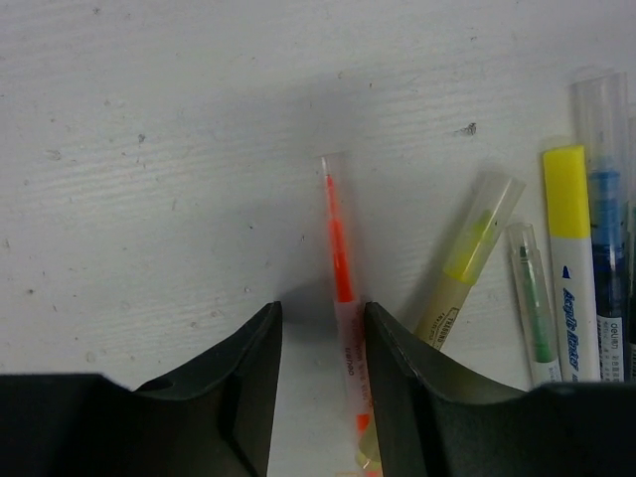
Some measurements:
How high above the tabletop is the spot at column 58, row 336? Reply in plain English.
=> It's 0 millimetres up.
